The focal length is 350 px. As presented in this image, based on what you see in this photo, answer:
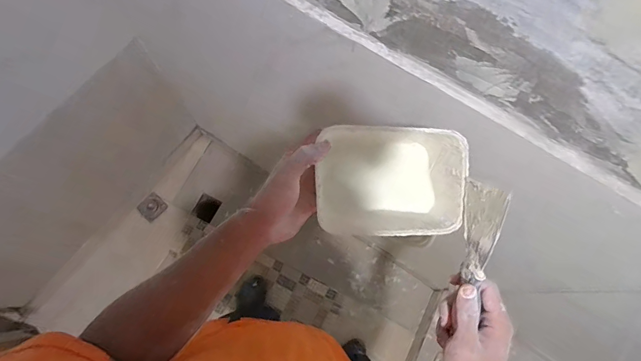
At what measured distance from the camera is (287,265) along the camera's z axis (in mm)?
1471

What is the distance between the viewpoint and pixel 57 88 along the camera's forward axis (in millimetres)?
1007

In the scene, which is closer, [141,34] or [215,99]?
[141,34]

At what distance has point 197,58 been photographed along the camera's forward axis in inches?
54.32

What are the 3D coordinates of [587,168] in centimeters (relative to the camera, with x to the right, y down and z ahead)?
(33.9, -1.5, 44.5)

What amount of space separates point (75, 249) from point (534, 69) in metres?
1.63

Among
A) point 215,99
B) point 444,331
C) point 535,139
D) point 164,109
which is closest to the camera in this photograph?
point 444,331

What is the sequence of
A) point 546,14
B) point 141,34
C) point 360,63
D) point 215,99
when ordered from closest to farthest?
point 546,14 → point 360,63 → point 141,34 → point 215,99

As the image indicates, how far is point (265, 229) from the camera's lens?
387 mm

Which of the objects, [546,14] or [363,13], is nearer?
[546,14]

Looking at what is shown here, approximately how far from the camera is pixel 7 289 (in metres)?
1.28

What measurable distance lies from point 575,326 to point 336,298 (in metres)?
0.87

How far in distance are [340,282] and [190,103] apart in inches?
38.41

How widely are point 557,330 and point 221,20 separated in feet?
5.60

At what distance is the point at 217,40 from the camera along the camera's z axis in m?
1.39

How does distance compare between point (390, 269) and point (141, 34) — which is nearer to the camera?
point (141, 34)

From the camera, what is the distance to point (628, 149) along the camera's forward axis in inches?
15.68

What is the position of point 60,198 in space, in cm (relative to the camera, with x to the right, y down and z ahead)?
(-91.9, 6.2, 124.5)

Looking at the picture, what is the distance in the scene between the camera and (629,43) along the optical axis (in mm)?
313

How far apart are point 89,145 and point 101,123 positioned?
91 millimetres

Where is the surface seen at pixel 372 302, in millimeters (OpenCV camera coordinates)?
(211, 498, 1442)

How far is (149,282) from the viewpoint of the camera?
40.0cm

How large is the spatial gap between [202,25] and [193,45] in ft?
0.27
